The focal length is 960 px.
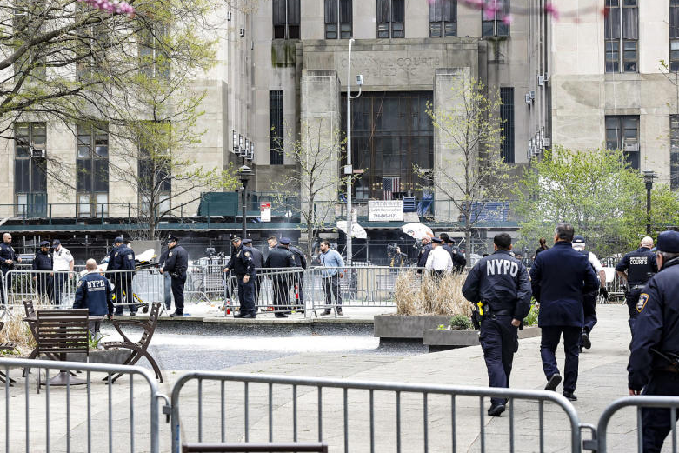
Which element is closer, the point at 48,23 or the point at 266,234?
the point at 48,23

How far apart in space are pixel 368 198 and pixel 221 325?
140 feet

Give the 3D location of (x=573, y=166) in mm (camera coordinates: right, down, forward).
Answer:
(10368, -2659, 42735)

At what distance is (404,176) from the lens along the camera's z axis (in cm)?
6426

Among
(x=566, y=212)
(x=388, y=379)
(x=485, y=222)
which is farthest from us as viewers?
(x=485, y=222)

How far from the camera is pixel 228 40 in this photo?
5110 cm

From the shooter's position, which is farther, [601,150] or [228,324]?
[601,150]

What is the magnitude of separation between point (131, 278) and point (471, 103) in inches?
1260

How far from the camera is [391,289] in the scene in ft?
66.4

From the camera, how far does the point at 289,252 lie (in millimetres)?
21251

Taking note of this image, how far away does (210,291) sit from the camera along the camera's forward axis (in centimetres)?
2341

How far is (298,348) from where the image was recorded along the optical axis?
16999 millimetres

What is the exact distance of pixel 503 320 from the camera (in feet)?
30.8

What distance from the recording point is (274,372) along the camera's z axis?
41.3 feet

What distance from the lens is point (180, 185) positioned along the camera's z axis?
4963 centimetres

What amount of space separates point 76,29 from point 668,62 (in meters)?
41.6

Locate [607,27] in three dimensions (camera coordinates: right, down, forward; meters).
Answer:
(15.01, -11.16, 54.08)

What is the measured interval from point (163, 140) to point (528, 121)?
1696 inches

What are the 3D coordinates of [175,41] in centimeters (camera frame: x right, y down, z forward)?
(-442, -498, 2580)

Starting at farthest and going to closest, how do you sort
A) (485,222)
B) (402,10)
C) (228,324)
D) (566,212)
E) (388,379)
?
(402,10)
(485,222)
(566,212)
(228,324)
(388,379)

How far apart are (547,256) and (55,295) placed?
44.6 feet

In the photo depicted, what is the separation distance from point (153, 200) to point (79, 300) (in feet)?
99.5

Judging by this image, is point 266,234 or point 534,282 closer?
point 534,282
